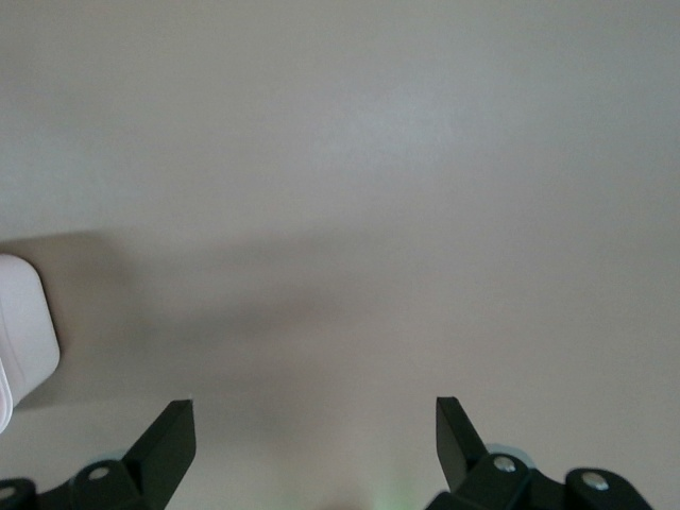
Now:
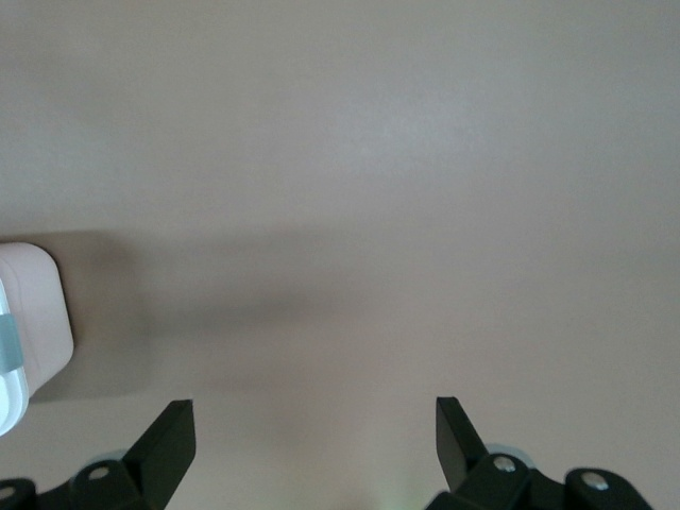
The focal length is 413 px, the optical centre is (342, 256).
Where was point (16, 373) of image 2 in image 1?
[0, 383]
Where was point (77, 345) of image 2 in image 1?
[63, 352]
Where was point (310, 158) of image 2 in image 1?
[281, 158]
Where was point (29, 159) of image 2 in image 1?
[4, 172]
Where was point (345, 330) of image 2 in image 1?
[325, 326]
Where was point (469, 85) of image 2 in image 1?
[433, 78]
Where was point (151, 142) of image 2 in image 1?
[124, 150]
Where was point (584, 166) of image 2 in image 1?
[552, 152]
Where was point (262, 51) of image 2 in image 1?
[228, 54]
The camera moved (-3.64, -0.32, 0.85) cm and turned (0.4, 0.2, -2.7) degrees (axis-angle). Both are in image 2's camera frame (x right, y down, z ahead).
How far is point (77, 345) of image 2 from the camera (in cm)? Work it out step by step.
In image 1: (63, 352)
Lens distortion: small
With the camera's turn undone = (63, 352) rotated by (-0.4, -0.2, 2.7) degrees = (56, 342)
Disparity in x = 56 − 77 = -21 px
Pixels from centre = 56 − 342 = -286 px
Depth = (focal length × move right − pixels from centre × move ahead) / disparity = (413 × (-3.64) − (-286) × 0.85) / (-21) = (-1503.32 − (-243.1)) / (-21) = -1260.22 / (-21) = 60.0 cm
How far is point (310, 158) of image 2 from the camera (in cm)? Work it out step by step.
In image 1: (281, 158)
Lens distortion: small
With the camera's turn undone = (281, 158) rotated by (-0.4, -0.2, 2.7) degrees = (284, 158)
Disparity in x = 284 − 310 = -26 px
Pixels from centre = 284 − 342 = -58 px
Depth = (focal length × move right − pixels from centre × move ahead) / disparity = (413 × (-3.64) − (-58) × 0.85) / (-26) = (-1503.32 − (-49.3)) / (-26) = -1454.02 / (-26) = 55.9 cm
